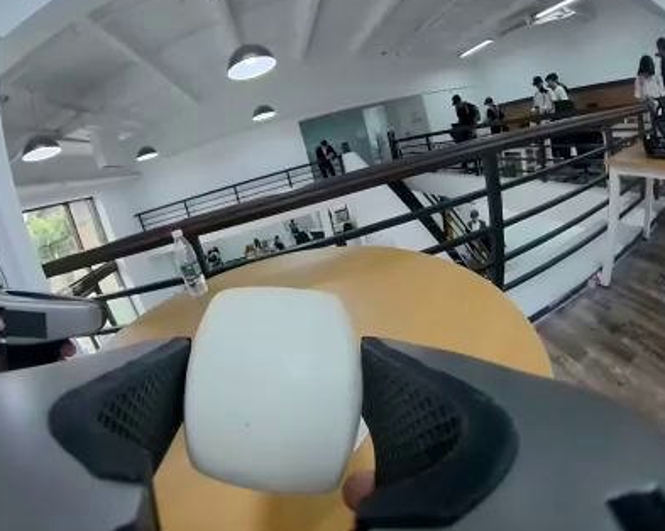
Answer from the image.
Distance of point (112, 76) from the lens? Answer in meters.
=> ~2.395 m
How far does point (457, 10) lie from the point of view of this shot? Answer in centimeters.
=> ~347.4 cm
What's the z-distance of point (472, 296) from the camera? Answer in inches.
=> ~20.7 in
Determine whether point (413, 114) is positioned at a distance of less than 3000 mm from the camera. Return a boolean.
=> False
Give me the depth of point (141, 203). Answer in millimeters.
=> ~5470 mm
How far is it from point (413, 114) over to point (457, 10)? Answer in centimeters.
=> ~282.9 cm
